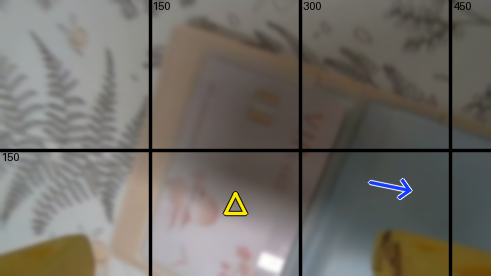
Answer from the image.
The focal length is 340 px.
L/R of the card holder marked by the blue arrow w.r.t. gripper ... right
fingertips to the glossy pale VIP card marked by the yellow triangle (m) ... 0.035
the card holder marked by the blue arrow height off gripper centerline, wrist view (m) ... 0.004 up
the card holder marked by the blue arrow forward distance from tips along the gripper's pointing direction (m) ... 0.020
